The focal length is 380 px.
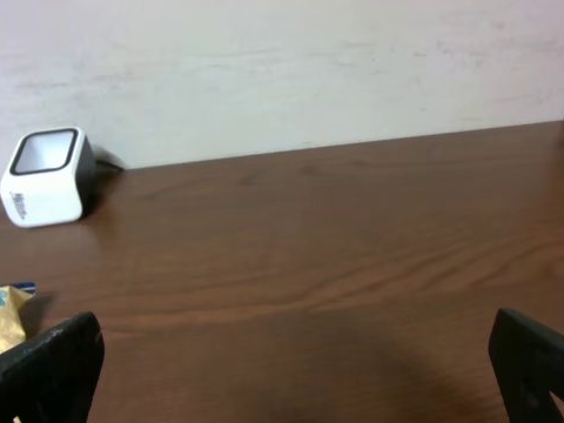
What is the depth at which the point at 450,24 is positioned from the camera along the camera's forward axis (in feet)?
1.713

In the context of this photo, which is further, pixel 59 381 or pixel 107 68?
pixel 107 68

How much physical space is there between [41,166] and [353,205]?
0.381 m

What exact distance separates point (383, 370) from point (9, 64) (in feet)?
1.911

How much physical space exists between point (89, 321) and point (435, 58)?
583mm

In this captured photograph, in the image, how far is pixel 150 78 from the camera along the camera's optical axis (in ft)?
1.738

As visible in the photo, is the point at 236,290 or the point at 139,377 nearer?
the point at 139,377

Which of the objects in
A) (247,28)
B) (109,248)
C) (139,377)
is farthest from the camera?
(247,28)

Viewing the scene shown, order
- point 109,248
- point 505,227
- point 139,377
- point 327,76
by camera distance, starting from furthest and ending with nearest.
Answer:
point 327,76 > point 109,248 > point 505,227 > point 139,377

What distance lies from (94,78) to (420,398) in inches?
21.24

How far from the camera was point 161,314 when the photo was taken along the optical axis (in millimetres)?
332

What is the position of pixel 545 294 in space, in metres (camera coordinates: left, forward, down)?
(-0.220, 0.310, 0.069)

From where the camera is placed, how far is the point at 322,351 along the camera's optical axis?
0.284 metres

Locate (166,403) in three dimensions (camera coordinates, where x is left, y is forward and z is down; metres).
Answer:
(0.079, 0.261, 0.131)

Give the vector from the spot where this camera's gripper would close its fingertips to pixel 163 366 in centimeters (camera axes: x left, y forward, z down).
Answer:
(9.1, 19.2, 8.1)

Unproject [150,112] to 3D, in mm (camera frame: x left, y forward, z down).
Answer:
(189, 555, -144)

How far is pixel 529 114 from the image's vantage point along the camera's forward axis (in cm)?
60.2

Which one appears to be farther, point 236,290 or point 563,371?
point 236,290

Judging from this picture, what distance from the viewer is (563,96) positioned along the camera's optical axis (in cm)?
59.1

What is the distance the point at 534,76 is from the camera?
1.871 feet

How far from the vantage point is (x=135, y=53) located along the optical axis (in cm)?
51.3

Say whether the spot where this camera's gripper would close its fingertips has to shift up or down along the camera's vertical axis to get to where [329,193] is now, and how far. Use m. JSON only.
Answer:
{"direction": "up", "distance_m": 0.058}

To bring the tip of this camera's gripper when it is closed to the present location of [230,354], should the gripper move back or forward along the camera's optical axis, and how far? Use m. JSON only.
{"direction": "forward", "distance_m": 0.196}

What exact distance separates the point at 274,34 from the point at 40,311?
0.423 metres

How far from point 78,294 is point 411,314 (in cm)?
30.3

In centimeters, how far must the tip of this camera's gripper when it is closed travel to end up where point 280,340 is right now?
21.3

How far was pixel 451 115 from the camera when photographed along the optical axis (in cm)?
59.2
